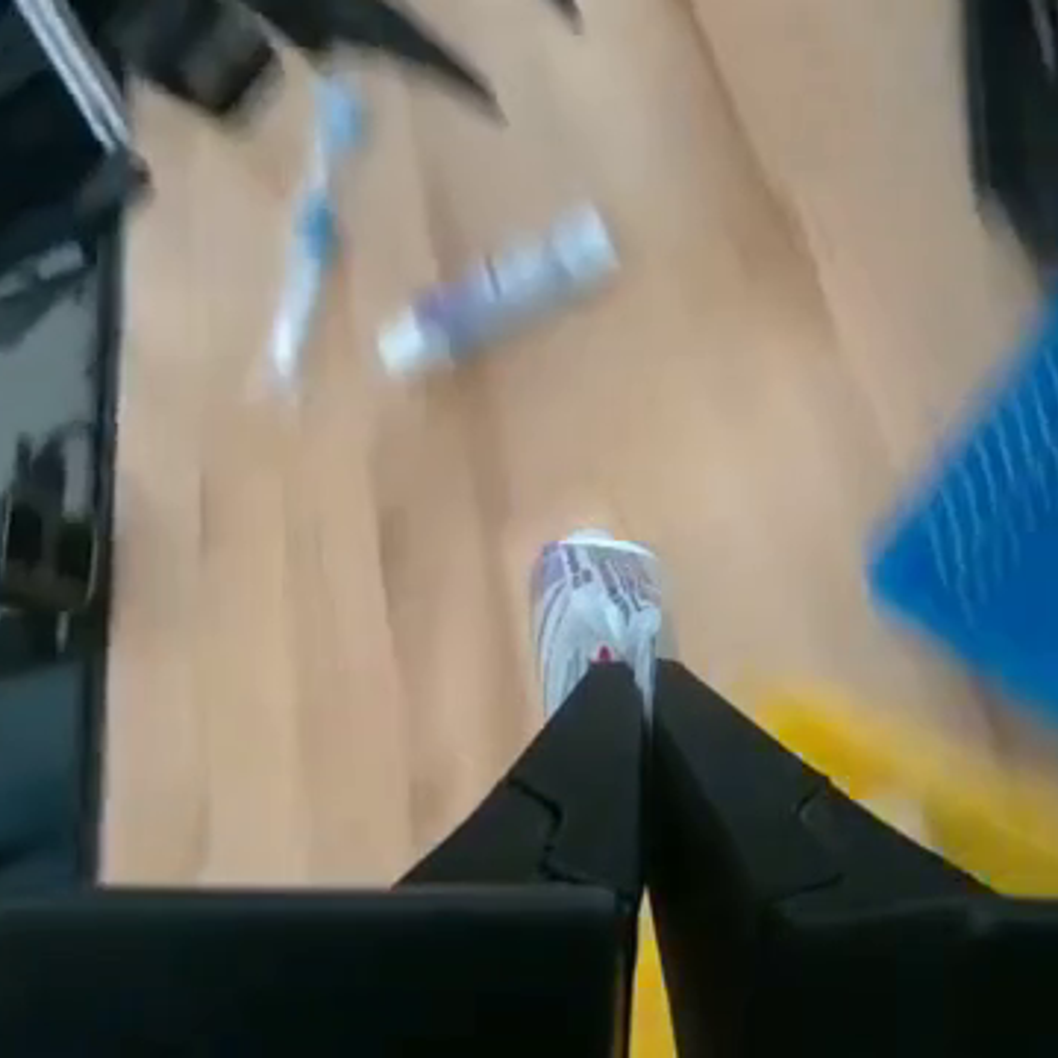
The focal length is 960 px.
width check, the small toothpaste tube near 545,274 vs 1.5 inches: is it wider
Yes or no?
No.
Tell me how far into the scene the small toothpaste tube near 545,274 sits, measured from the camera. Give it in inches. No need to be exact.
15
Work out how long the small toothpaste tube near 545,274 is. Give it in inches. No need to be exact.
4
